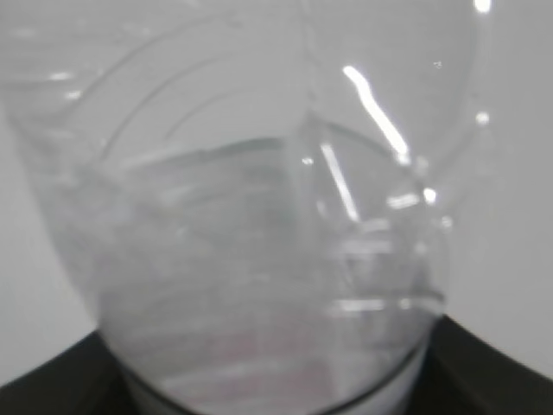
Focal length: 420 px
<question>I'm wondering how far the spot at (33, 237) is from the spot at (10, 241). [mm]</question>
<answer>Roughly 21 mm in a straight line.</answer>
<question>Could you tell me how far apart the spot at (513, 72) and the spot at (28, 200) really are? [mm]</question>
<answer>approx 361 mm</answer>
<question>Work out how far the spot at (12, 256) is from the camera's viewpoint. [mm]</question>
<answer>Roughly 269 mm from the viewpoint.</answer>
<question>does the spot at (28, 200) sit further than 500 mm away from the lens
(Y/N)</question>
<answer>N</answer>
<question>If I'm looking through this camera, how far away is the spot at (513, 72)? [mm]</question>
<answer>The spot at (513, 72) sits about 324 mm away.</answer>
<question>The spot at (10, 241): less than 100 mm from camera? (Y/N)</question>
<answer>N</answer>
<question>At what distance from the camera does the spot at (33, 237) appear? [mm]</question>
<answer>Estimated at 290 mm.</answer>
<question>The spot at (6, 152) is how far from the camera? [mm]</question>
<answer>It's 269 mm away.</answer>
